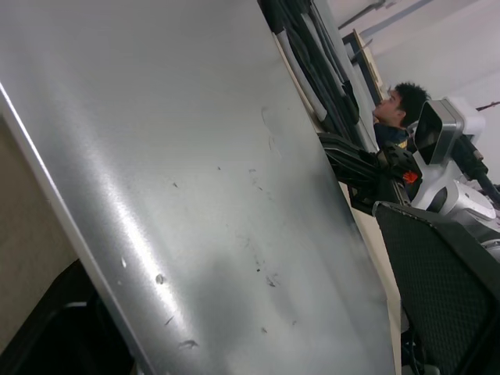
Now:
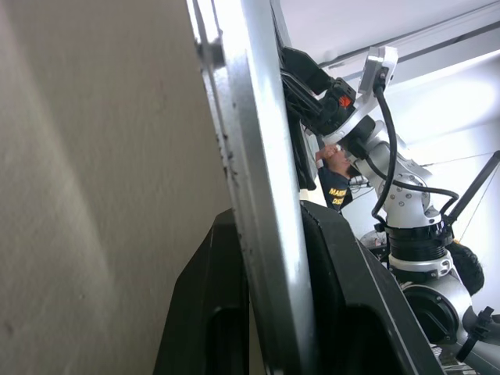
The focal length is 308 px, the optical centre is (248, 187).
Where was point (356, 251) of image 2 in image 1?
on the gripper
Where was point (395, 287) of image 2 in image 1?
on the gripper
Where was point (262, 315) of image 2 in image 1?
on the gripper
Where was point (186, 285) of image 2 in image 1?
on the gripper
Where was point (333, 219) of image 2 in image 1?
on the gripper
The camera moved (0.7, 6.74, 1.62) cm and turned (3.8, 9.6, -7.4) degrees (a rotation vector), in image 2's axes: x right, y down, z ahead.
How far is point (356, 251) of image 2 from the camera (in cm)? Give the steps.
Same point in image 1: it moves with the camera, so can't triangulate
Estimated depth ≈ 6.6 cm
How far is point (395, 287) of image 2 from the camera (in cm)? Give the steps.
Same point in image 1: it moves with the camera, so can't triangulate
Estimated depth ≈ 6.3 cm
